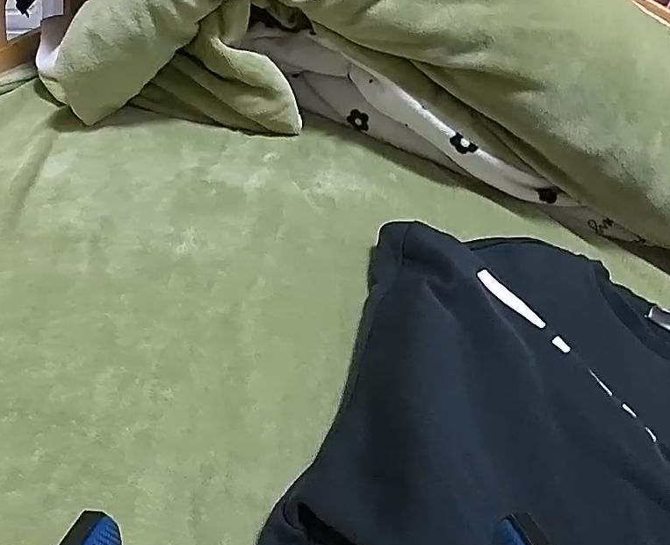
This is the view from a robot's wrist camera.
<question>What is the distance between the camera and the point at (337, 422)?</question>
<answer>27.9 cm</answer>
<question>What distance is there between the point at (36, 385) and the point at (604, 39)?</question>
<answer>53.1 cm</answer>
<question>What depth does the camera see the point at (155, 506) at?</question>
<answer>23.3 cm</answer>
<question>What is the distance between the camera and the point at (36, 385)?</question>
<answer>27.0 cm</answer>
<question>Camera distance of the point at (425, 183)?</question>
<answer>52.3 cm</answer>
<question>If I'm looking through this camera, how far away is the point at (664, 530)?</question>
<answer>26.6 cm</answer>
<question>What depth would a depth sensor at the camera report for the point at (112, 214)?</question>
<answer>39.9 cm</answer>
